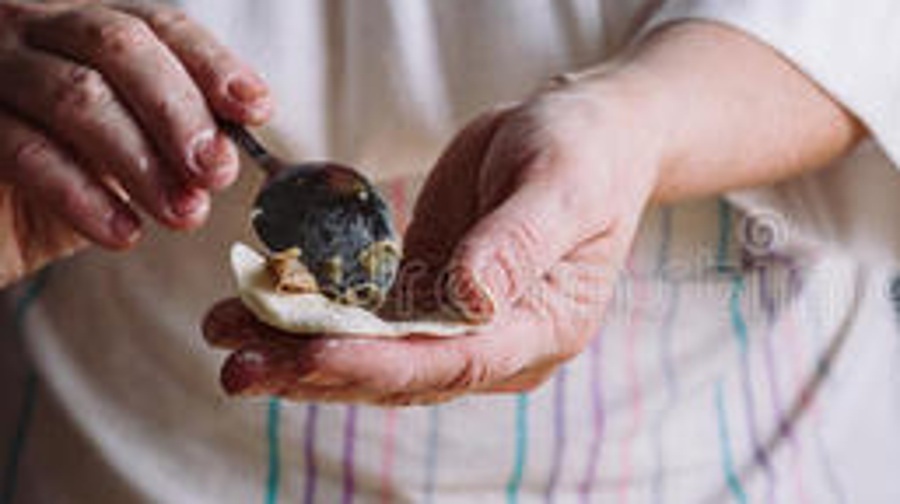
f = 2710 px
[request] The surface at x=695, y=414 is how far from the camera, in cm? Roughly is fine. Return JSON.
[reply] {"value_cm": 131}
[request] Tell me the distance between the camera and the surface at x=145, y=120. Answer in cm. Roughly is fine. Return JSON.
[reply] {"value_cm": 102}
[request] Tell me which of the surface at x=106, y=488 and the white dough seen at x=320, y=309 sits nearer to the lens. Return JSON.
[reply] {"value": "white dough seen at x=320, y=309"}
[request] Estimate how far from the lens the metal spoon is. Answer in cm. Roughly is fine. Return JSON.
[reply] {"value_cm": 103}
